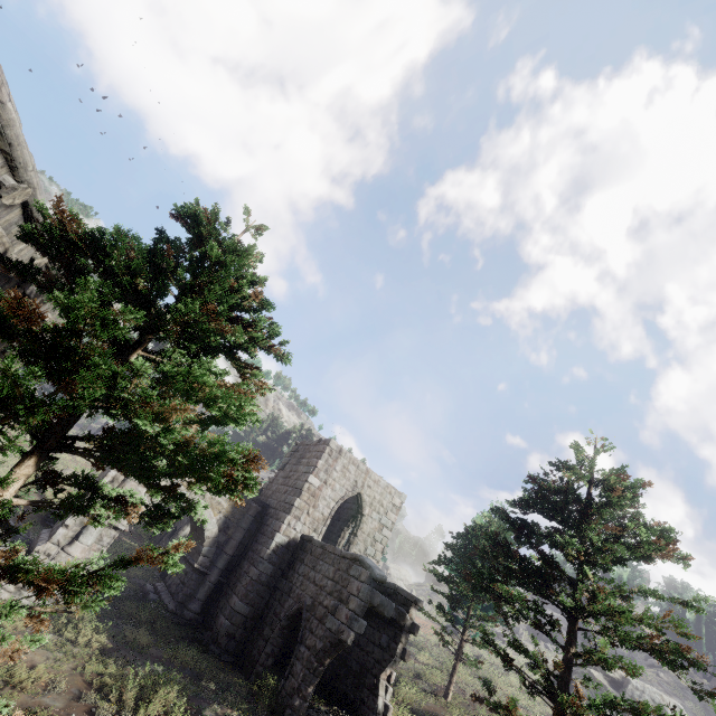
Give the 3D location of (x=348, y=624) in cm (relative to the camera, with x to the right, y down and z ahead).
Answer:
(-30, 847, 1137)

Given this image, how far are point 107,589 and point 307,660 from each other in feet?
32.7

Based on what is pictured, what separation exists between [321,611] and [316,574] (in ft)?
5.43

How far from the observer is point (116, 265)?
17.8 feet

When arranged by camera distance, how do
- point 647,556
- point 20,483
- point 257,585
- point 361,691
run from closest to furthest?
point 20,483 → point 647,556 → point 361,691 → point 257,585

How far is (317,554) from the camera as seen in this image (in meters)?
15.1

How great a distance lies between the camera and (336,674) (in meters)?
14.4

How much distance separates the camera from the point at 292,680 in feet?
38.1

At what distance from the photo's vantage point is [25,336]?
14.5ft

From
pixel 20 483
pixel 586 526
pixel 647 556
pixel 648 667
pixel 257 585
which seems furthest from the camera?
pixel 648 667

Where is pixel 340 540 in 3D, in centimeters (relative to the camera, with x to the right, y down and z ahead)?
(-107, 1126, 2203)

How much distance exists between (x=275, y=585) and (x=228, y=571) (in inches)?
123

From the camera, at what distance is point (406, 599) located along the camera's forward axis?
47.0 ft

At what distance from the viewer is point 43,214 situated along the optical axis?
5.33 metres

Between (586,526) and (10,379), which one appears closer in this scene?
(10,379)

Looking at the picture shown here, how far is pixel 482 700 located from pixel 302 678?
5.51 metres

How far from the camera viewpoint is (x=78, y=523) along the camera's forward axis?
14320 millimetres

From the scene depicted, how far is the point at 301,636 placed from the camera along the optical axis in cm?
1256

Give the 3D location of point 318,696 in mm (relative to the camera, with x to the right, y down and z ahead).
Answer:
(-1473, 12548, 13273)

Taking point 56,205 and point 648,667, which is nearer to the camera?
point 56,205

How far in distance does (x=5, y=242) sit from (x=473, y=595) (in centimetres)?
2304

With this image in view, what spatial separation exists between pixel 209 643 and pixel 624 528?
15980 millimetres

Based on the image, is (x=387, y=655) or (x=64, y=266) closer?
(x=64, y=266)
